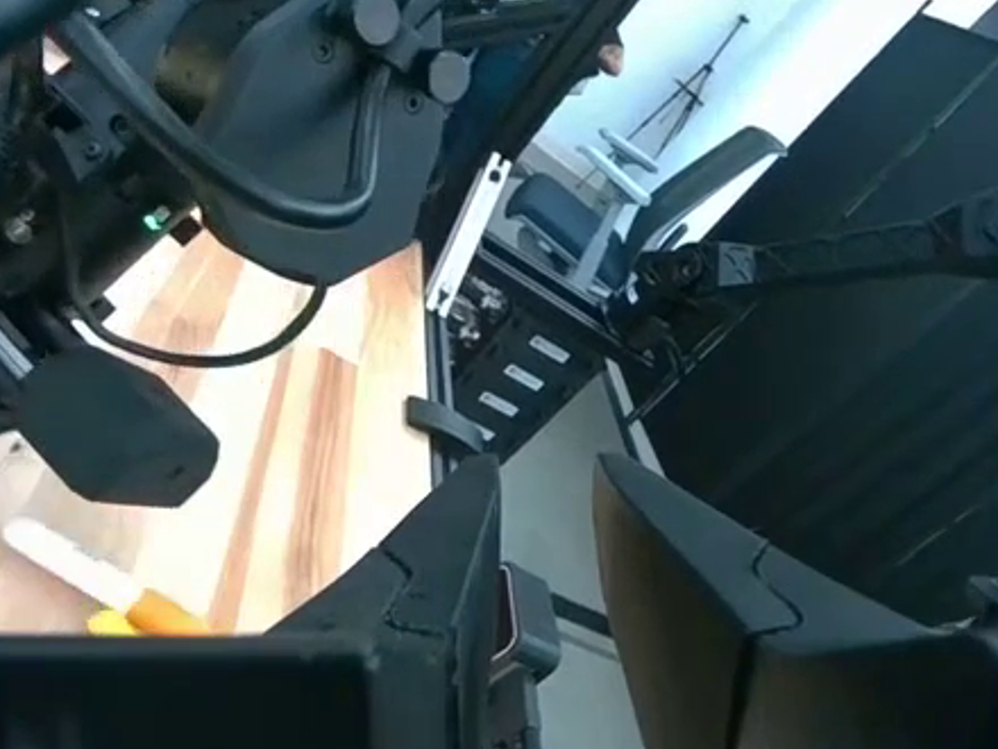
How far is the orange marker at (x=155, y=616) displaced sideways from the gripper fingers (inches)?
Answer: 5.0 inches to the left
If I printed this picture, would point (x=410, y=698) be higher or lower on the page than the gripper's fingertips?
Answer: Lower
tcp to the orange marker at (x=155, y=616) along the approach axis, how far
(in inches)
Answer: About 4.5 inches
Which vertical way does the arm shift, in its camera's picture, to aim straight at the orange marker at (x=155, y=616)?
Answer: Down
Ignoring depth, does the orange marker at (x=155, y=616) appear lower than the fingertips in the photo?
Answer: Yes
